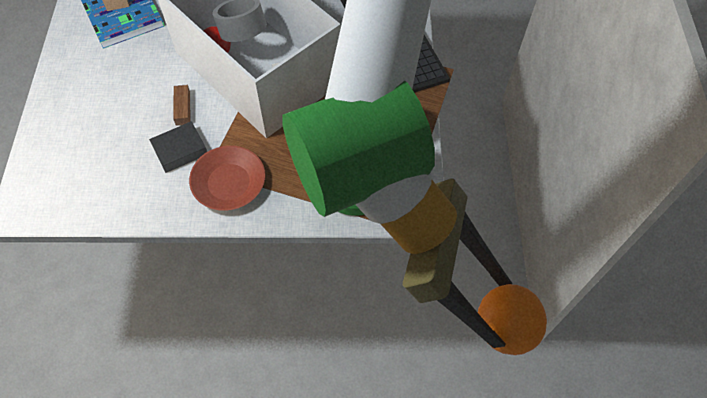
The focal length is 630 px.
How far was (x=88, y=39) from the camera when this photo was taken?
136.4cm

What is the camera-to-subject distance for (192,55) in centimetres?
127.4

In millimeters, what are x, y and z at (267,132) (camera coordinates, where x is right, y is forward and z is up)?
(-166, 1231, 130)

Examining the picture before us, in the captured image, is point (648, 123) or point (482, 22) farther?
point (482, 22)

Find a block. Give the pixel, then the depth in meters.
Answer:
[181,104], 1.253 meters

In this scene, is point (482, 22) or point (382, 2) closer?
point (382, 2)

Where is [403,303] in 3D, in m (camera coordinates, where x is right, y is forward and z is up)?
(0.136, 1.721, -0.284)

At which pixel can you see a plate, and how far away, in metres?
(226,178), 1.193 metres

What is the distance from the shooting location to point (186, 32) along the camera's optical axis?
3.966 feet

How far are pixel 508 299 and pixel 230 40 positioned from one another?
31.58 inches

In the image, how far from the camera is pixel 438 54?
214.8 centimetres

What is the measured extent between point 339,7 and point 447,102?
72.8 cm

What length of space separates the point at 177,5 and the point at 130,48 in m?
0.173

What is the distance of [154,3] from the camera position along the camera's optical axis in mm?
1416

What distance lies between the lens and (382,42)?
566mm

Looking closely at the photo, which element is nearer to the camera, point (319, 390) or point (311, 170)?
point (311, 170)

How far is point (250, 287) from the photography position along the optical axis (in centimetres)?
174.0

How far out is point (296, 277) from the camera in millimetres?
1755

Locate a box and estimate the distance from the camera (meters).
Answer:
[178, 146], 1.203 meters

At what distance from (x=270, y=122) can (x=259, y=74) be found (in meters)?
0.155
